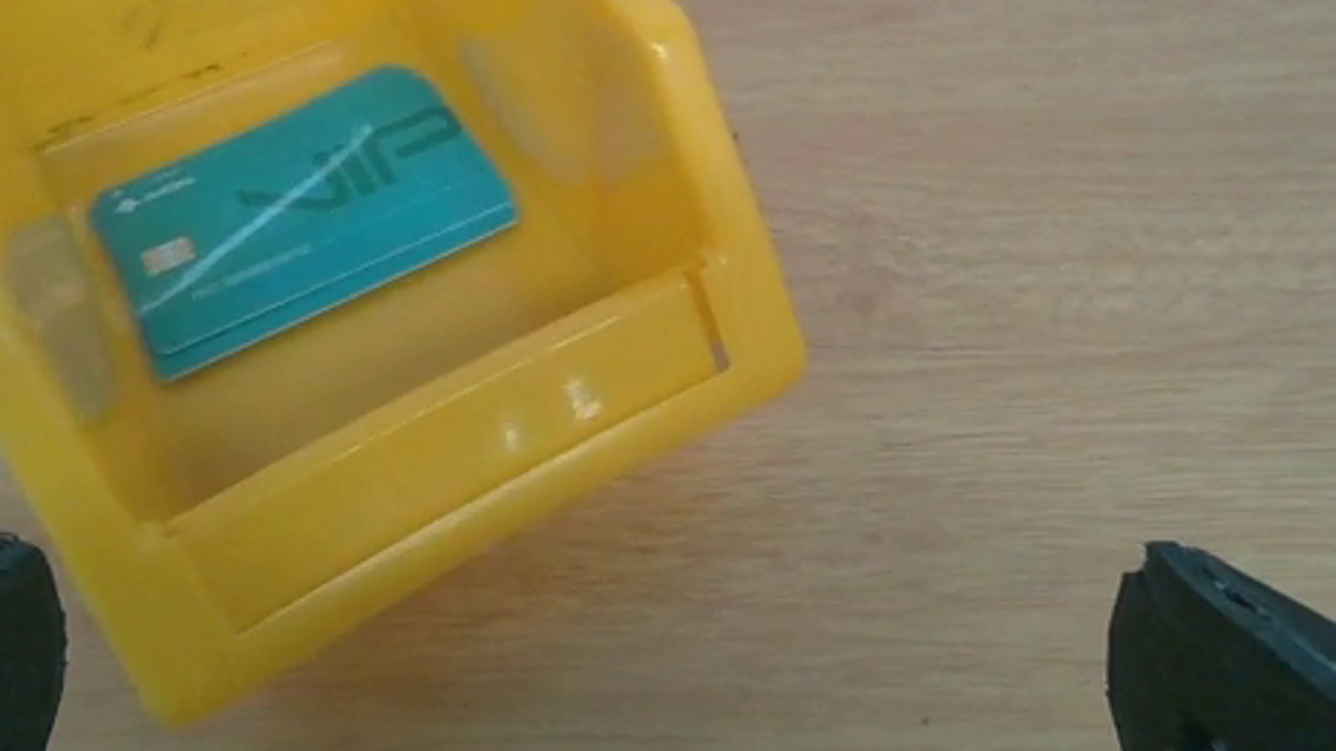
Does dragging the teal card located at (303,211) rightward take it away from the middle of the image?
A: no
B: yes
A
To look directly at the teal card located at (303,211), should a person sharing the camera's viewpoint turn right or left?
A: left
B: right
A
